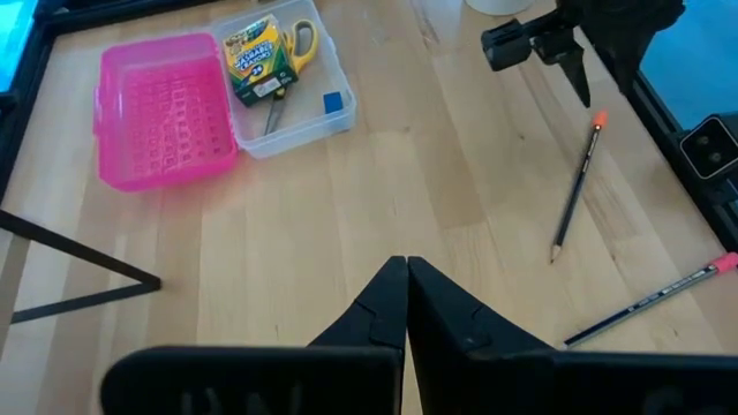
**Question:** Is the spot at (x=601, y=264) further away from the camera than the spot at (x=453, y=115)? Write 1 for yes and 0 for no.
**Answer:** 0

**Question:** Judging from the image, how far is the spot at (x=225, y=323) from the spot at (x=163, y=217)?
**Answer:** 0.143 m

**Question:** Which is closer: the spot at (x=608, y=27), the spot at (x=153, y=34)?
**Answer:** the spot at (x=608, y=27)

